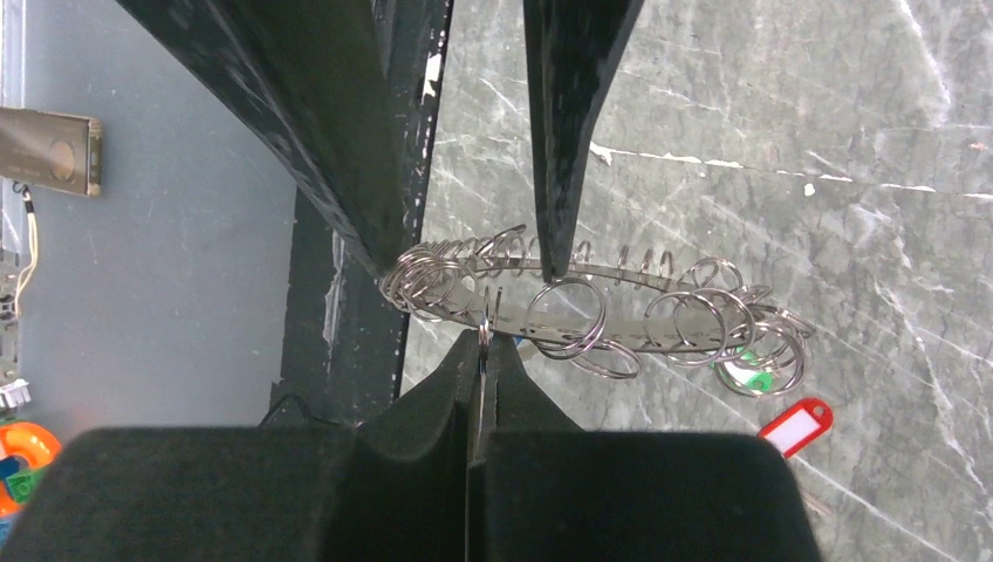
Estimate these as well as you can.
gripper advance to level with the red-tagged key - 0.052 metres.
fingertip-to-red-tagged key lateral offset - 0.190 metres right.
